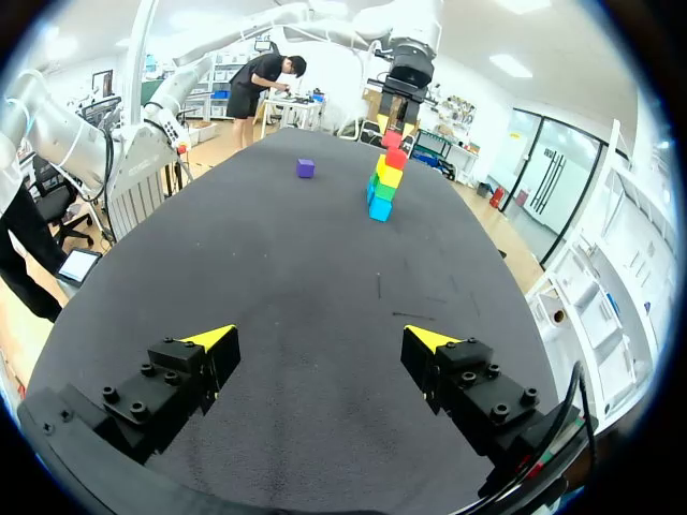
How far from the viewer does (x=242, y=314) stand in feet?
0.640

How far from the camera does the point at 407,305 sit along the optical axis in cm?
25.0

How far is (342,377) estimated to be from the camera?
0.172 metres

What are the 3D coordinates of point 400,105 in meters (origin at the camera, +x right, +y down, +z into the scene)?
(0.137, -0.279, 0.358)

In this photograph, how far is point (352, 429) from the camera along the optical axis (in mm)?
136

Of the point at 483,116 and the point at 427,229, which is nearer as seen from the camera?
the point at 427,229

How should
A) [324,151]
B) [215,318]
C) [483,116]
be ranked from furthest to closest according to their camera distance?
[483,116]
[324,151]
[215,318]

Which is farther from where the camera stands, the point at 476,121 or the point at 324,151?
the point at 476,121

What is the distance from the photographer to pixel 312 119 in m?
3.360

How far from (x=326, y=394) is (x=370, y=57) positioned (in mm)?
4757

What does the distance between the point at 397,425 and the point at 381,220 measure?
314 mm

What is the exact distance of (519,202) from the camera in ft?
10.810

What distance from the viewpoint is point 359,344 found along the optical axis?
7.86 inches

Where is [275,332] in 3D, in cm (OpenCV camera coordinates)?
(-4.9, 7.3, 19.1)

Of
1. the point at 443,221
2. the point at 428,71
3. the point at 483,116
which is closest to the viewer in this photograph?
the point at 428,71

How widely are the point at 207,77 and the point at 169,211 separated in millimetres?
5373

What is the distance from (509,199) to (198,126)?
570.7 cm

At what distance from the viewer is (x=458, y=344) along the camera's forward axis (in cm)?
6.9

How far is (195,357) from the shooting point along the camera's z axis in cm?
6.2

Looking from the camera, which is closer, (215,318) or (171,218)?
(215,318)

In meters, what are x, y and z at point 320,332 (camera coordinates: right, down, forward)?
(-0.009, 0.076, 0.202)

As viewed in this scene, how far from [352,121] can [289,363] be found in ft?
14.739

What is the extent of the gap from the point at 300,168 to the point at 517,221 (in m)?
4.518
